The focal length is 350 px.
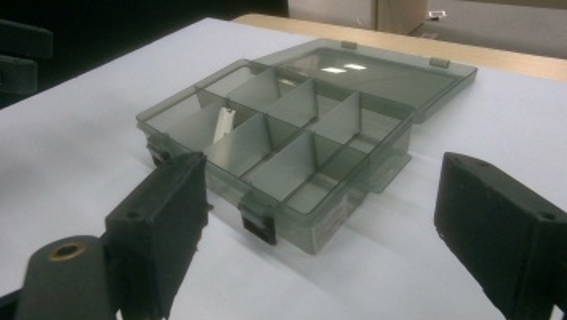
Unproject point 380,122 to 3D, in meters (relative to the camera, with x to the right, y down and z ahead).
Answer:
(0.081, -0.031, 0.287)

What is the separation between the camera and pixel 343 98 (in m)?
0.297

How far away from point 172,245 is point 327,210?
139 millimetres

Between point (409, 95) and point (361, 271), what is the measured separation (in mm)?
200

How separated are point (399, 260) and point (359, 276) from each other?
1.06 inches

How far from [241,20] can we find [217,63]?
9.39 inches

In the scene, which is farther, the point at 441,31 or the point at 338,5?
the point at 338,5

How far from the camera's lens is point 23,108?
0.439 m

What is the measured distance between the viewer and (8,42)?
30.4 cm

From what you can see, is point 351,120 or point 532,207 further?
point 351,120

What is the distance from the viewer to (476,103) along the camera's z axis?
12.55 inches

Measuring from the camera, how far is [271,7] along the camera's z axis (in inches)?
54.61

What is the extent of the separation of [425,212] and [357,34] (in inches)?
14.89

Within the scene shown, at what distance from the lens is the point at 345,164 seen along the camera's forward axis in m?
0.243

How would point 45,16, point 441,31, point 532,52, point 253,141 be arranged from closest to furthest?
point 253,141, point 45,16, point 532,52, point 441,31

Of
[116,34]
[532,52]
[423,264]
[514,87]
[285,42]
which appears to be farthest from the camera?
[532,52]

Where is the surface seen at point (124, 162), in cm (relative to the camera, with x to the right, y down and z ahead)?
(-14.7, 0.2, 32.5)

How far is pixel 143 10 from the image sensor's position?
0.961 meters

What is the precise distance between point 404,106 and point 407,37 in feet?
0.956

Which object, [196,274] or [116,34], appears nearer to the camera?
[196,274]

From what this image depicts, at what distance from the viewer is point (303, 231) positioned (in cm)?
20.2

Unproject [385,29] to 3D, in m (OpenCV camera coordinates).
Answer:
(0.528, -0.676, 1.771)

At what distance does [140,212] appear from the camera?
67 mm
